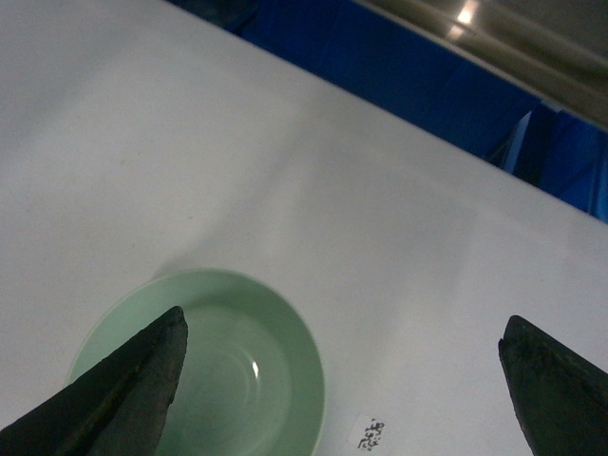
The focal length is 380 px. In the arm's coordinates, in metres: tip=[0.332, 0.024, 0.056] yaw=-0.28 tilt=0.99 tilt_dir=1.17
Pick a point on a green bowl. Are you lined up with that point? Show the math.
Green bowl: at (238, 371)
Where the gripper would land if lowered vertically: (285, 373)
Error right in the image ≈ -0.027 m
Error up in the image ≈ 0.001 m
Image right, in the arm's axes = (cos(yaw), sin(yaw)) = (cos(-0.28), sin(-0.28)) = (0.961, -0.276)
Image up, in the arm's axes = (-sin(yaw), cos(yaw)) = (0.276, 0.961)
Move = error right × image right + error up × image up = -0.027 × (0.961, -0.276) + 0.001 × (0.276, 0.961) = (-0.026, 0.008) m
Goal = tip + move = (0.332, 0.024) + (-0.026, 0.008) = (0.306, 0.032) m
Distance to move = √((-0.026)² + 0.008²) = 0.027 m
Lined up (within 0.02 m)? 0.027 ≥ 0.02, so no
